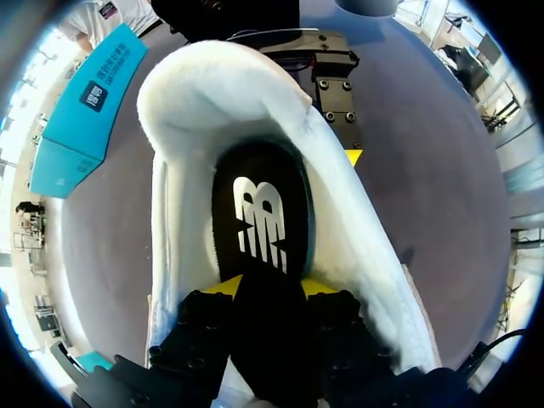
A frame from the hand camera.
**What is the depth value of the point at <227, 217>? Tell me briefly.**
4.0 in.

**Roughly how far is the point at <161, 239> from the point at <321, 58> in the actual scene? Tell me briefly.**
About 4.6 in, straight-line.

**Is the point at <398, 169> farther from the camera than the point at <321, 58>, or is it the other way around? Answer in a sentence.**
That would be the point at <398, 169>.

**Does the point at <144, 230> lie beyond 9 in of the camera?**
Nope

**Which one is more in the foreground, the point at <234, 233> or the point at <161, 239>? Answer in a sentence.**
The point at <161, 239> sits closer.

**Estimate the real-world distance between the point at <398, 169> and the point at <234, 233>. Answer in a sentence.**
It's about 5.7 in.

